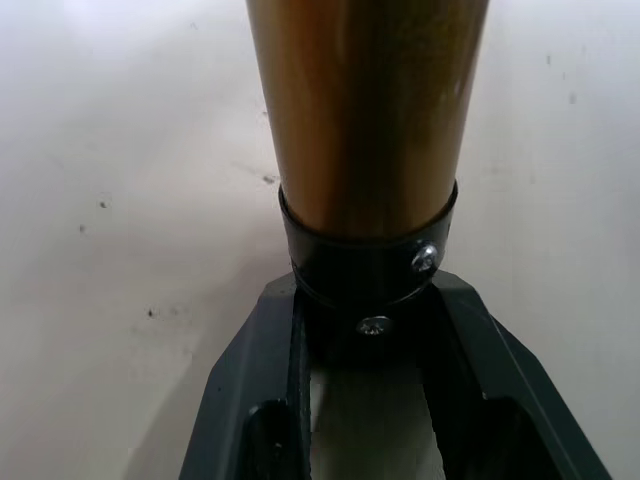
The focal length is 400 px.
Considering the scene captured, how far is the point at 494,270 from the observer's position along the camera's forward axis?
117 mm

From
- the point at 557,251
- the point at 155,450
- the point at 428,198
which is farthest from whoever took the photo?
the point at 557,251

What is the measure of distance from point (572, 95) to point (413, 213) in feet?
0.549

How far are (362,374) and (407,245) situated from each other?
4.1cm

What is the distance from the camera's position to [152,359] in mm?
98

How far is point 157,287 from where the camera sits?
112mm

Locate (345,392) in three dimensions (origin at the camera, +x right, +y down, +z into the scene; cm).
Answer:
(0.6, 3.5, 8.9)

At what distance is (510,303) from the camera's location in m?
0.109

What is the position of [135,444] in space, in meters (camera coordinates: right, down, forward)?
(-0.041, 0.045, 0.086)

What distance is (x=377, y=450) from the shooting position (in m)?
0.082

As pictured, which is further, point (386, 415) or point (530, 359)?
point (386, 415)

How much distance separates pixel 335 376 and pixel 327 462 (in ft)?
0.058

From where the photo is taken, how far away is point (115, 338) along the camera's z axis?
0.337 feet

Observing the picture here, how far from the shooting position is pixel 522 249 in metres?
0.122

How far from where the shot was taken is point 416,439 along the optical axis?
3.28 inches

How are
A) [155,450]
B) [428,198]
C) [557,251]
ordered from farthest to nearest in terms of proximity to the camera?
[557,251], [155,450], [428,198]

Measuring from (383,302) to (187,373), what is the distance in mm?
55

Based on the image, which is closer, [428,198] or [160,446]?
[428,198]

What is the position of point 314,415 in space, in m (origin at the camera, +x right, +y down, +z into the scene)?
(-0.001, 0.039, 0.087)

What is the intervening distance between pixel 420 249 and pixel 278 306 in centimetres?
2.8

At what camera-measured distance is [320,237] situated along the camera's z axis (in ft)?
0.210

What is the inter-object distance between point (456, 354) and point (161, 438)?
0.067 metres

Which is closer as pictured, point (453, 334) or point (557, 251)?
point (453, 334)
